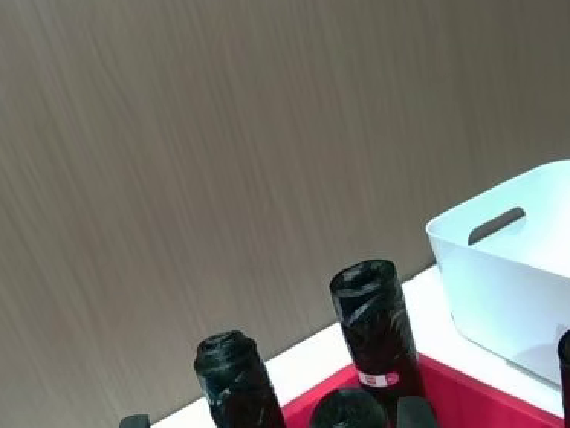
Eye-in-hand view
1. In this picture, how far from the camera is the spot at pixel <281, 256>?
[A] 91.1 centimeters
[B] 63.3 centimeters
[B] 63.3 centimeters
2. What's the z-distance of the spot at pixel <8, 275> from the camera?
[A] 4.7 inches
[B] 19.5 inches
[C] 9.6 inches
[B] 19.5 inches
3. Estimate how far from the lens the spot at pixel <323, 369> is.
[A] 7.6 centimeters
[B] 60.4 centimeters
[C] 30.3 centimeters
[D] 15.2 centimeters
[B] 60.4 centimeters
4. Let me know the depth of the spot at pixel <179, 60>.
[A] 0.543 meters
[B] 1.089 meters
[A] 0.543 meters
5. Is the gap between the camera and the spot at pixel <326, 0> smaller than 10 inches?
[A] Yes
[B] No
[B] No
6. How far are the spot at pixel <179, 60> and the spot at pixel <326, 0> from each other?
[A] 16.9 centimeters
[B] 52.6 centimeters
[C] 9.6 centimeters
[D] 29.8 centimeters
[A] 16.9 centimeters
